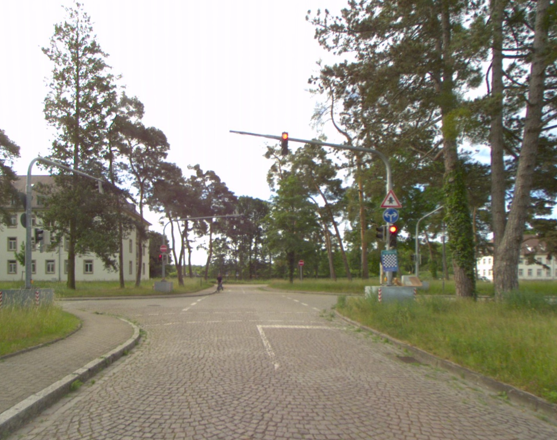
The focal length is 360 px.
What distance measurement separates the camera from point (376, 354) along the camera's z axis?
8135mm

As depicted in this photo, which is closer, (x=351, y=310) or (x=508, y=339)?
(x=508, y=339)

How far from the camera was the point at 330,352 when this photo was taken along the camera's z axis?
776cm

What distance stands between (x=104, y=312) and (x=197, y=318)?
18.1 feet

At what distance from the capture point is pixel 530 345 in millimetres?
7261

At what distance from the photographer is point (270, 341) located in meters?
8.76

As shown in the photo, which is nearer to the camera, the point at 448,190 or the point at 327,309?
the point at 448,190

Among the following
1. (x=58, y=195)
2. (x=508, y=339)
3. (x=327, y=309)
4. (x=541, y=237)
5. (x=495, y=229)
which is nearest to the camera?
(x=508, y=339)

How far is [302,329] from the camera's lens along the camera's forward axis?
10884mm

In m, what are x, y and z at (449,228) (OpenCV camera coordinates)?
(6.88, 0.50, 16.10)

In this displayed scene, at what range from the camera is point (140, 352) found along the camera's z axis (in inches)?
302

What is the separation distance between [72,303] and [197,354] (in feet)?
53.7

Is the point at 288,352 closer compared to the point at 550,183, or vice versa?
the point at 288,352

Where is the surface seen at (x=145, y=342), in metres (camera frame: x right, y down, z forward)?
(-3.57, 3.23, 8.84)

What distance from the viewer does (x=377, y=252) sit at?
3922 cm

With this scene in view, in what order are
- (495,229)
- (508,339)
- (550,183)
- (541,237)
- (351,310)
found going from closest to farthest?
(508,339) → (351,310) → (495,229) → (550,183) → (541,237)

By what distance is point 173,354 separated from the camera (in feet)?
24.0

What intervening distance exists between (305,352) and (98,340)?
5.11 meters

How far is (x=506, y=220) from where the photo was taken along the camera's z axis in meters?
15.4

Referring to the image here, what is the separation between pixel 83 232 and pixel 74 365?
23627mm

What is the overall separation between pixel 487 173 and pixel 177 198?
25.1m

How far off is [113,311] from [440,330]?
13929 mm

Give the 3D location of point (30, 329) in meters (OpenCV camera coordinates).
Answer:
(-5.85, 2.52, 7.47)
